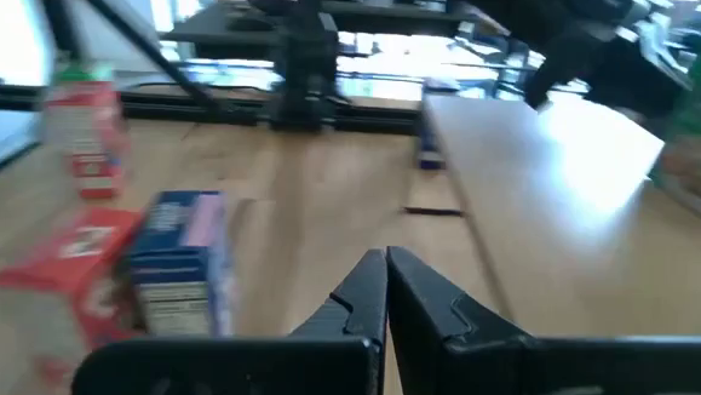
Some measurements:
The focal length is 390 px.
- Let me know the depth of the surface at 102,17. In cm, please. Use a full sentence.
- In this image, the depth of the surface at 102,17 is roughly 59.2 centimetres.
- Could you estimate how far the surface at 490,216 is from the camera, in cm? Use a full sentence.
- The surface at 490,216 appears at a camera distance of 22.7 centimetres.
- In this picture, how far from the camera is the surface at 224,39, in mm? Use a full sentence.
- The estimated depth of the surface at 224,39 from the camera is 953 millimetres.
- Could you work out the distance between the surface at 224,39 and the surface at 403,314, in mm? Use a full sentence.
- A straight line from the surface at 224,39 to the surface at 403,314 would be 1014 millimetres long.
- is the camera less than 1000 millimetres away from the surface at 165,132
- Yep.
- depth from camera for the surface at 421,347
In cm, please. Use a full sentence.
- The surface at 421,347 is at a depth of 7.0 centimetres.
